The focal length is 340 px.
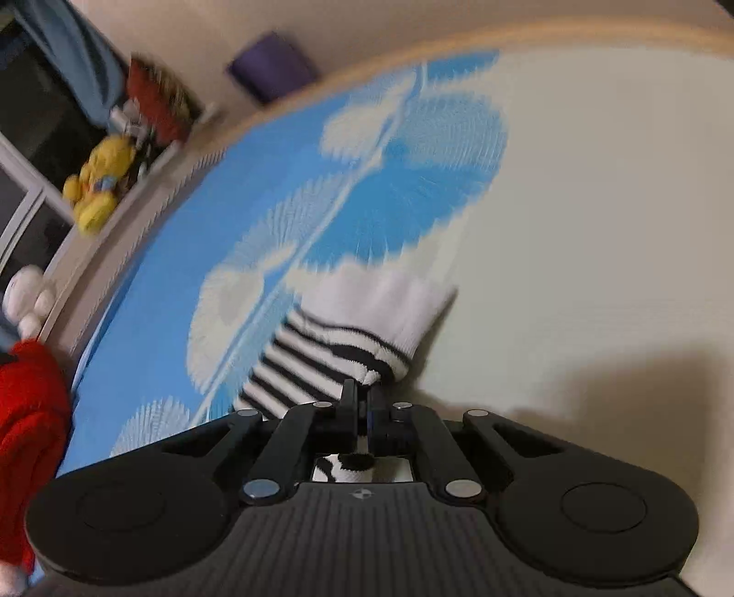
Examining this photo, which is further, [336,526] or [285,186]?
[285,186]

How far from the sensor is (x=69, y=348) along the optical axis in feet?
2.686

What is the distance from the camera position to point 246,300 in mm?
328

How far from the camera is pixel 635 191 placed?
0.503 ft

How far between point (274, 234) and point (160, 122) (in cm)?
96.2

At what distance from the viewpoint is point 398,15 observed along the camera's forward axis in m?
0.605

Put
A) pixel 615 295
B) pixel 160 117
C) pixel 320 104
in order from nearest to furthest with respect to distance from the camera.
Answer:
1. pixel 615 295
2. pixel 320 104
3. pixel 160 117

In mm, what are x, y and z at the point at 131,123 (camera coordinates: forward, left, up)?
(931, 874, 698)

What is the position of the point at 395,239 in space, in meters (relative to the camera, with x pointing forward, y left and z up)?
(0.250, -0.023, 0.051)

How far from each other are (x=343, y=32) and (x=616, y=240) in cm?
92.6

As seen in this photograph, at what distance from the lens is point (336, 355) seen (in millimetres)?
174

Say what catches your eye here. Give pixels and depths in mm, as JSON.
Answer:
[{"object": "striped sleeve", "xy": [348, 340], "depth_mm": 176}]

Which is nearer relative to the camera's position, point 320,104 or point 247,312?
point 247,312

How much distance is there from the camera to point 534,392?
0.465 feet

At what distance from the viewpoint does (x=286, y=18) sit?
699 mm

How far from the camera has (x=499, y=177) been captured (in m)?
0.225

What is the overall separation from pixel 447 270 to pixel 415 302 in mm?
34

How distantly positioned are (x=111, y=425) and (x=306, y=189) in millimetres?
446
